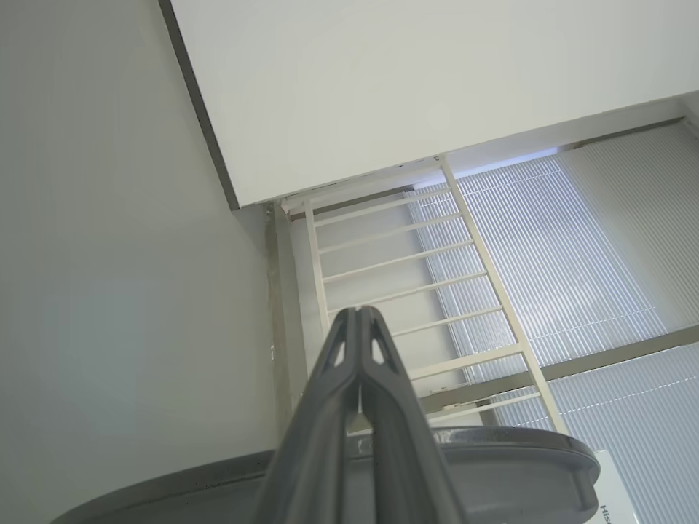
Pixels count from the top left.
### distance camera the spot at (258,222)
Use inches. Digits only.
70.5

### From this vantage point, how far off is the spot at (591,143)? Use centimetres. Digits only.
171.8

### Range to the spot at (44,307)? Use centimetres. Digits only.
59.8

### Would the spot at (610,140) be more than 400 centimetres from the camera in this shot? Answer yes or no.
no

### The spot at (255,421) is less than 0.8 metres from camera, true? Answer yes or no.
no

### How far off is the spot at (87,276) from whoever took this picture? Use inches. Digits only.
27.6

